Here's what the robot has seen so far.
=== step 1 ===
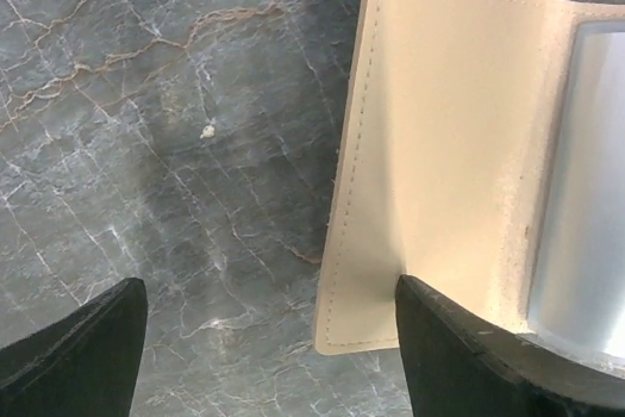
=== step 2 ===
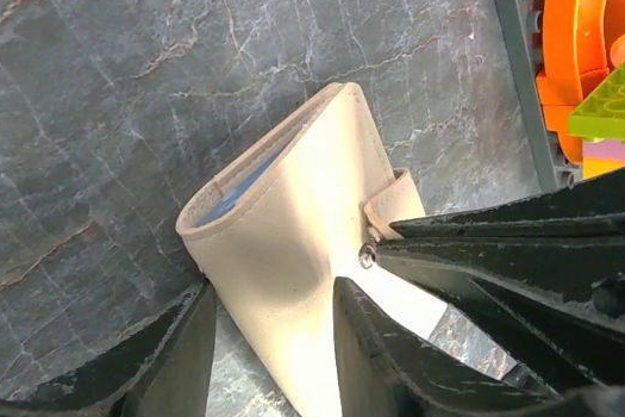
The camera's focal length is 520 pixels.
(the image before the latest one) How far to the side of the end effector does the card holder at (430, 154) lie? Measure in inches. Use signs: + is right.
1.8
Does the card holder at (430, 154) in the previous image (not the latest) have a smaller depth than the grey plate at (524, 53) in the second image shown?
yep
